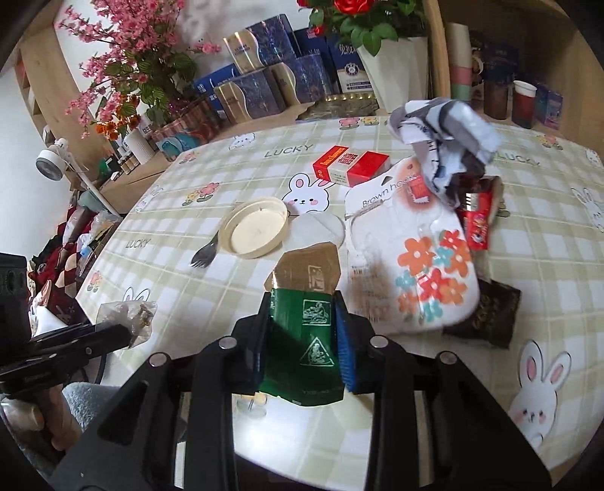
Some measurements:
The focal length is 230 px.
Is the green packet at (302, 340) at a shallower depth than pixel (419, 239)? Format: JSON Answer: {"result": true}
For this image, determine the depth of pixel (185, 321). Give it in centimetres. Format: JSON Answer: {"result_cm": 22.7}
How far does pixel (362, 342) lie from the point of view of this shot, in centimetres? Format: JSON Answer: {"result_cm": 8.0}
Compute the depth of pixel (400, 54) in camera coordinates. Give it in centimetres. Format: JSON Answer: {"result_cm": 32.2}
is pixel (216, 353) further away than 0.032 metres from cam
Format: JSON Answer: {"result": true}
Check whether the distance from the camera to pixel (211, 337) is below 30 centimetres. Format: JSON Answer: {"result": true}
